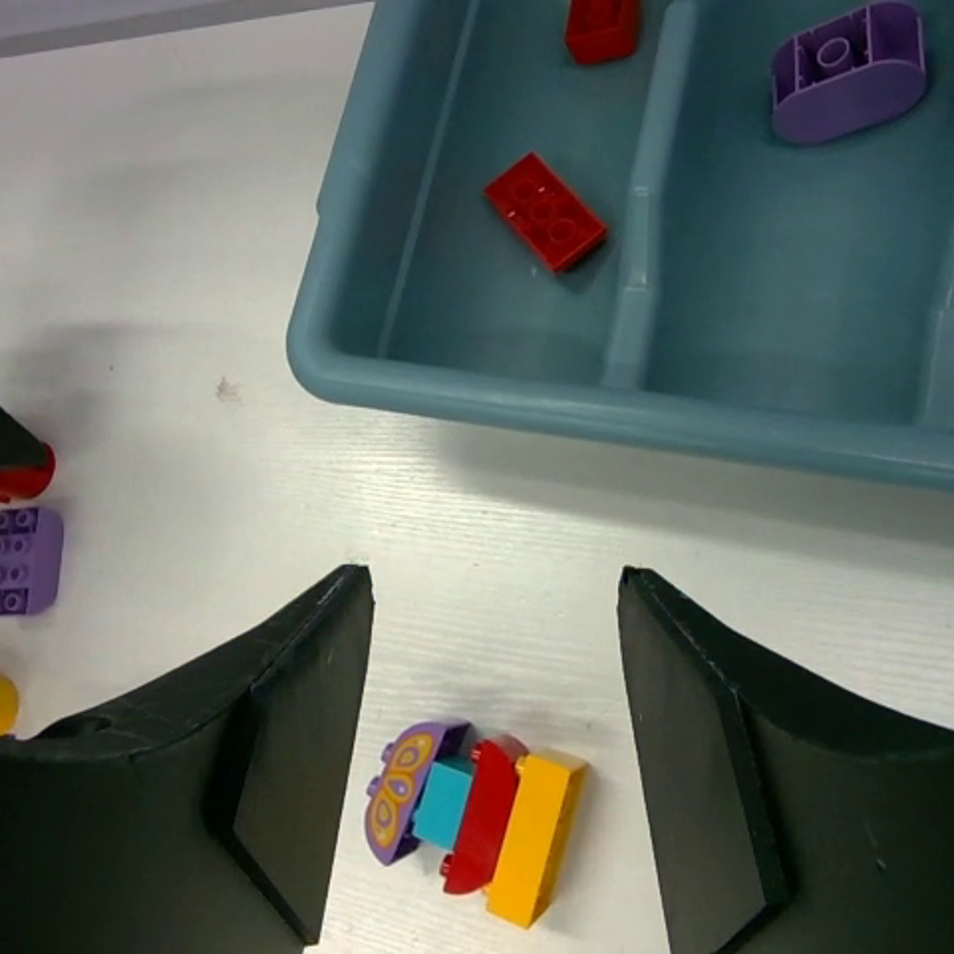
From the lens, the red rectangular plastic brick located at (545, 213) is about 15.2 in away.
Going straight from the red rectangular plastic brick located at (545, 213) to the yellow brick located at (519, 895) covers 12.0 in.
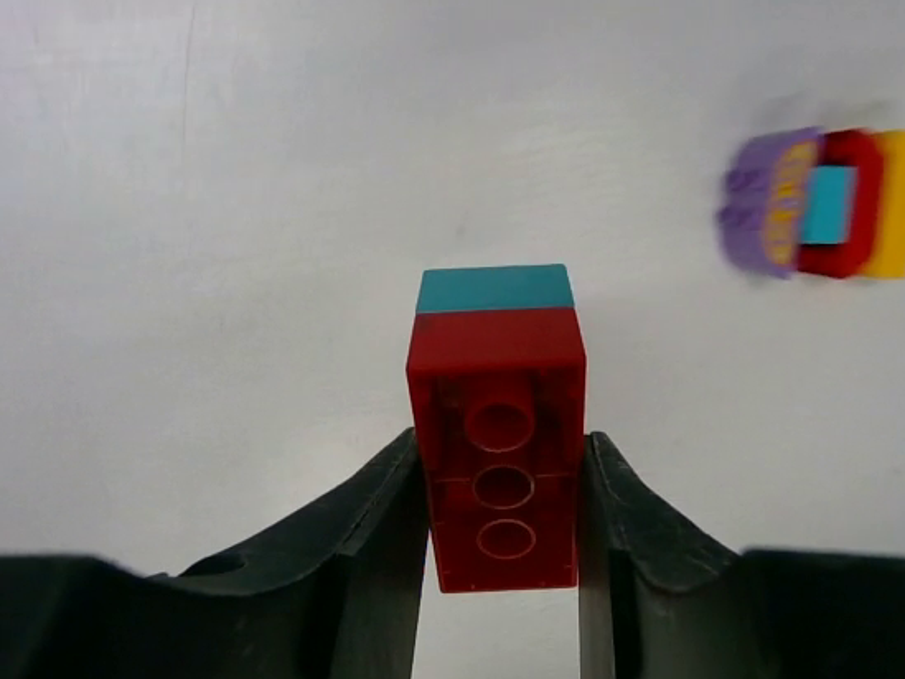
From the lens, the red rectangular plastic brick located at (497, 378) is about 4.5 in away.
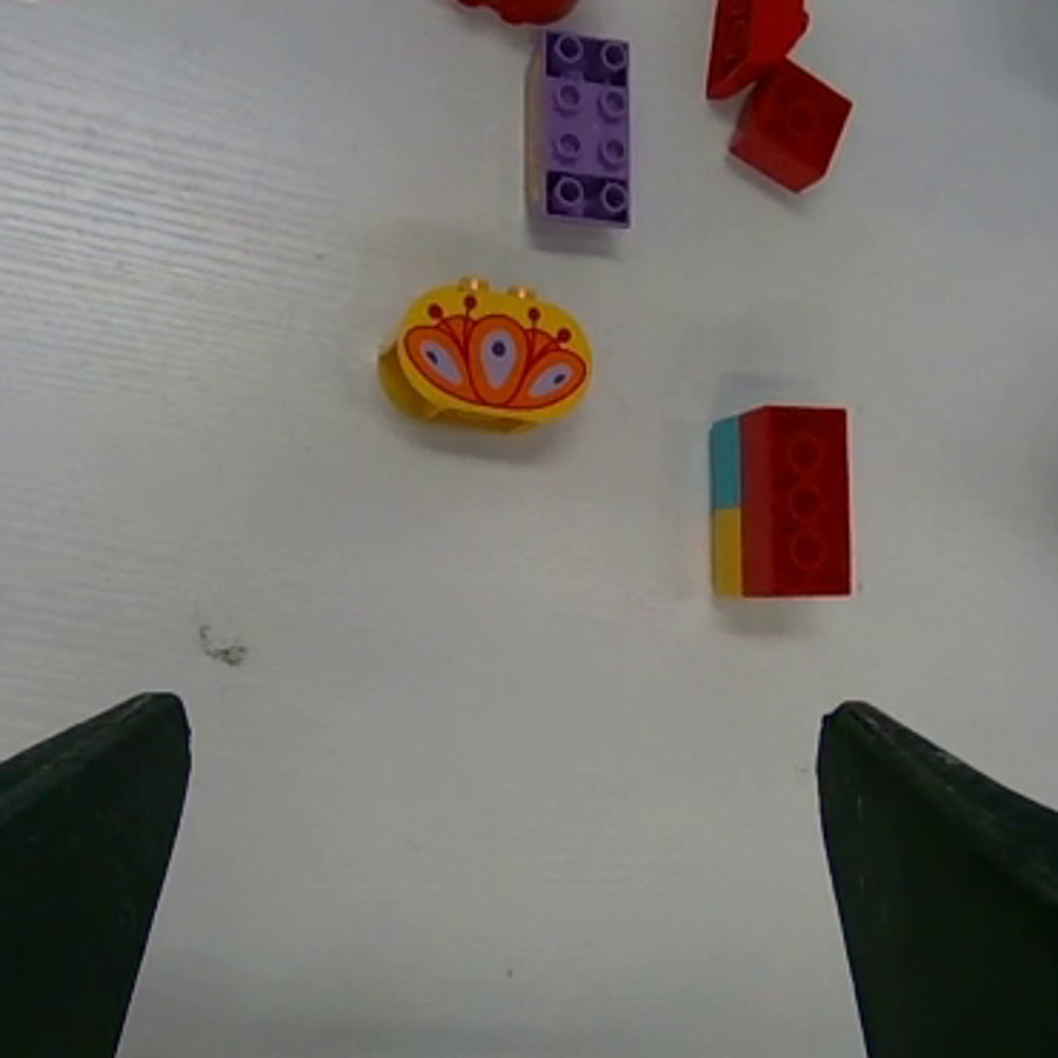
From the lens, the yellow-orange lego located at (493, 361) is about 13.5 in away.
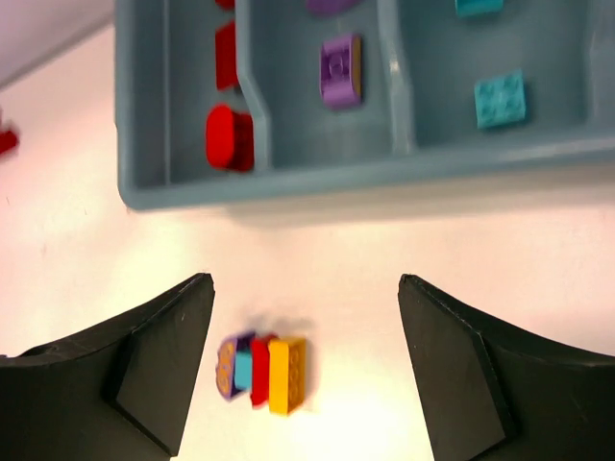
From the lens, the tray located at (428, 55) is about 11.9 in away.
